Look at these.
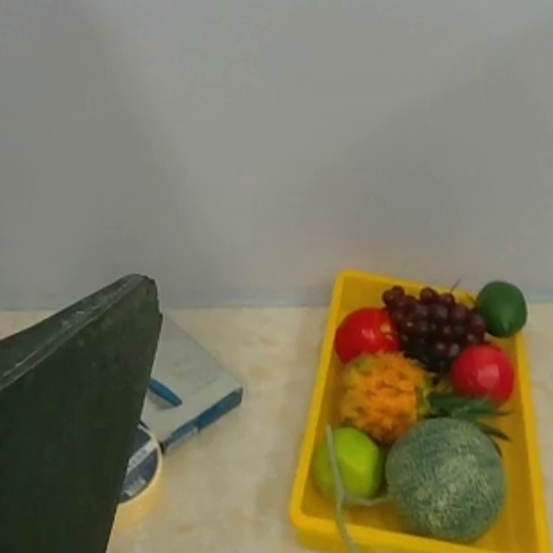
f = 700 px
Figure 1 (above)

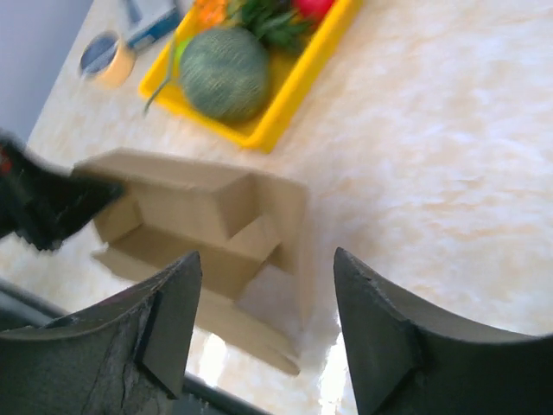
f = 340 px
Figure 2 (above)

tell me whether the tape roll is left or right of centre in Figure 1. left
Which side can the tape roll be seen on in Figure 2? left
